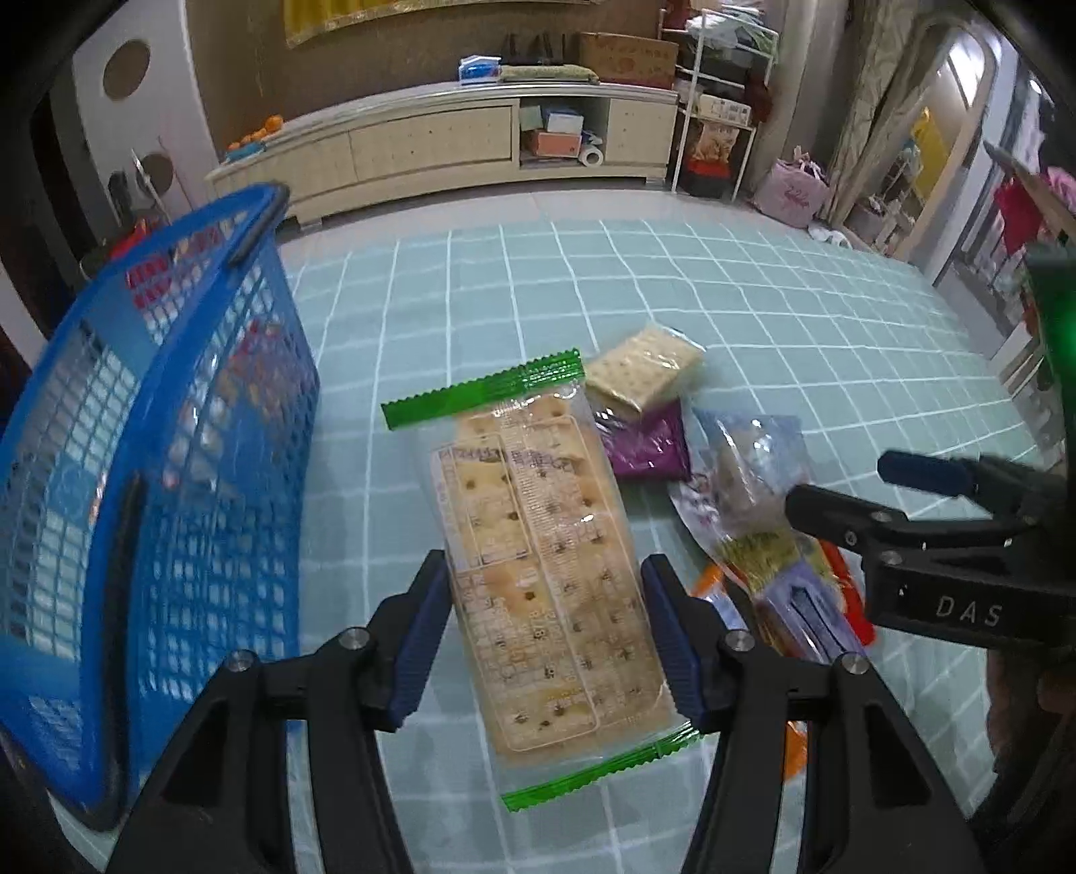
What's the minimum gripper opening that fits around the cracker pack? Reply in plain English.
54 mm, roughly.
What depth would a depth sensor at the camera report for the cracker pack? Reply in plain English.
The depth is 115 mm.
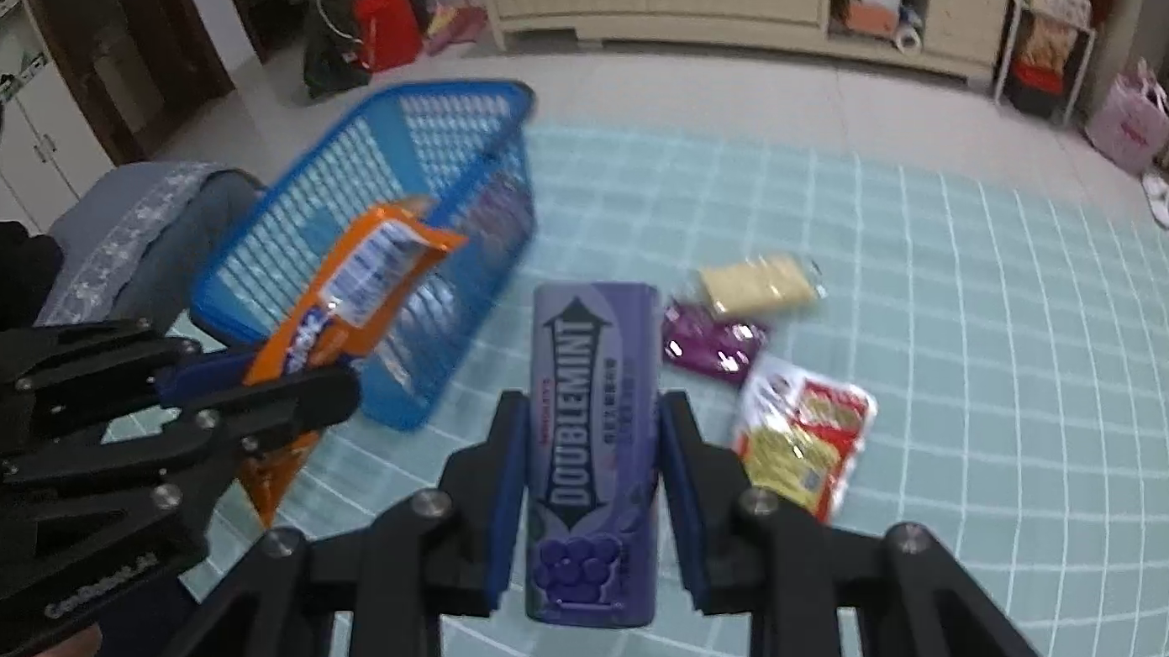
What's the minimum gripper opening that fits around the purple Doublemint pack? Reply in plain English.
26 mm, roughly.
What depth would a depth sensor at the camera report for the purple Doublemint pack? Reply in plain English.
The depth is 100 mm.
